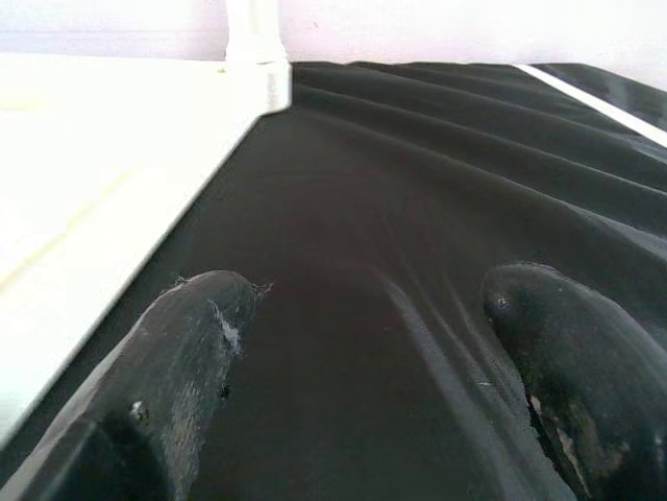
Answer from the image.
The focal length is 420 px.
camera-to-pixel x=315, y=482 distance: 13 centimetres.
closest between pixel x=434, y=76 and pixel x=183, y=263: Pixel x=183, y=263.
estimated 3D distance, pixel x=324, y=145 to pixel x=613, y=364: 32 centimetres.
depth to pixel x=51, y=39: 53 centimetres.
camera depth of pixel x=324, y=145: 36 centimetres.
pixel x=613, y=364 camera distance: 6 centimetres.
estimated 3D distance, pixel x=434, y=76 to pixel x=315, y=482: 50 centimetres.
